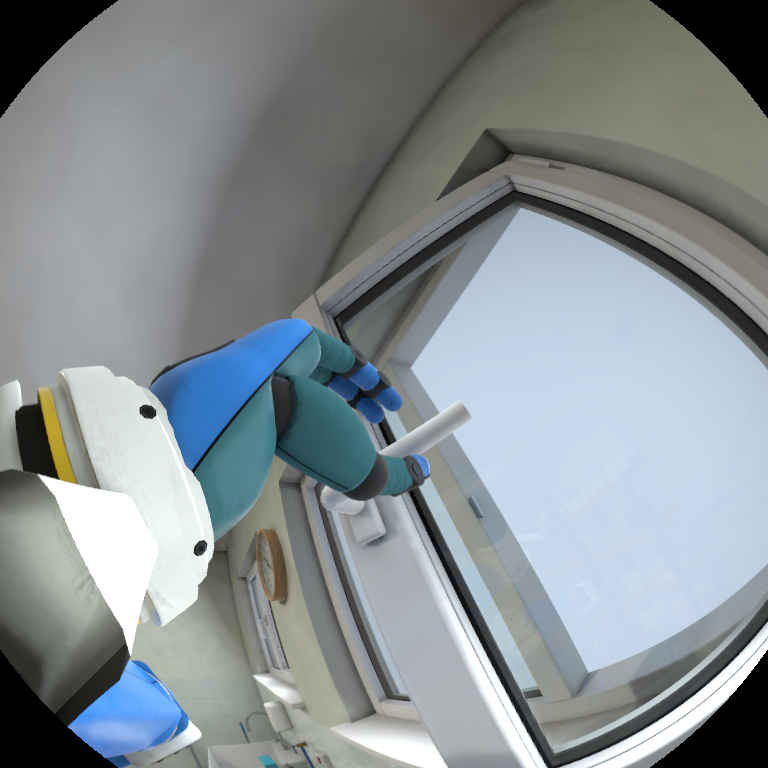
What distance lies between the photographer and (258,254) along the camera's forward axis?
0.77 metres

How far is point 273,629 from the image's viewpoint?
44.23 inches

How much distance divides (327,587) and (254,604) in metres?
1.66

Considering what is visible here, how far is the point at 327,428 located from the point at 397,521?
0.520 ft

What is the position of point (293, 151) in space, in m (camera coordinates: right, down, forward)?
(-0.261, -0.670, 0.586)

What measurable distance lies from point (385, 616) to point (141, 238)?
1054mm

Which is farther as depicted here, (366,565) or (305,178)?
(305,178)

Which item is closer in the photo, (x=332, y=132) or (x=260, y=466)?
(x=260, y=466)

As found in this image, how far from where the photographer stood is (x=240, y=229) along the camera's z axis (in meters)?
0.69

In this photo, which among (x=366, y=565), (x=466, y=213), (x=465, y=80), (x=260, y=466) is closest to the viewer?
(x=260, y=466)

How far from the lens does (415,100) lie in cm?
55.6

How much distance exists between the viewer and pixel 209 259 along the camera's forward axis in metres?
0.71

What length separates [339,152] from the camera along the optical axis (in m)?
0.63

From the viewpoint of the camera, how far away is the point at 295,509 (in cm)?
88.6

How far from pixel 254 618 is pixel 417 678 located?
240.3 cm

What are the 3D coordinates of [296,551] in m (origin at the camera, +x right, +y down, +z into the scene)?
(-0.281, 0.538, 0.763)

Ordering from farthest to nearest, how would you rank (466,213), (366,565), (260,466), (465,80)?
(465,80) → (466,213) → (366,565) → (260,466)

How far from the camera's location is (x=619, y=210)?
0.23 m

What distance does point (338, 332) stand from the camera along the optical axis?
1.464 ft

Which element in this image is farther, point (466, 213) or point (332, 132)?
point (332, 132)

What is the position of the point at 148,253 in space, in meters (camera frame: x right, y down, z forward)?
(-0.740, -0.410, 0.596)

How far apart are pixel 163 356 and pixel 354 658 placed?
121.5cm

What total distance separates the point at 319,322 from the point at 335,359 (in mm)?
293
